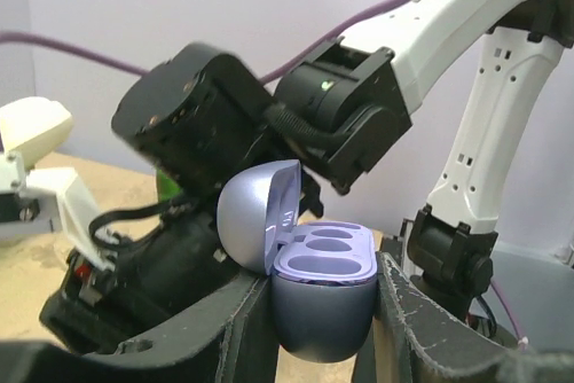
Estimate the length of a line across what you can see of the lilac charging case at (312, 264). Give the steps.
Real size ≈ 5.4 cm
Endpoints: (254, 167), (360, 345)
Apparent size = √((360 - 254)² + (345 - 167)²) = 207 px
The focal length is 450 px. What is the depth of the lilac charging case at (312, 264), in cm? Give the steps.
Depth = focal length · real size / apparent size = 450 · 5.4 / 207 = 11.7 cm
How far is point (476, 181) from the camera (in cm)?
43.7
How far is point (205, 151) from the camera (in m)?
0.222
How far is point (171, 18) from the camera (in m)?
0.751
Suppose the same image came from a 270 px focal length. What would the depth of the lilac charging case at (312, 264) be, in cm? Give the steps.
Depth = focal length · real size / apparent size = 270 · 5.4 / 207 = 7.0 cm
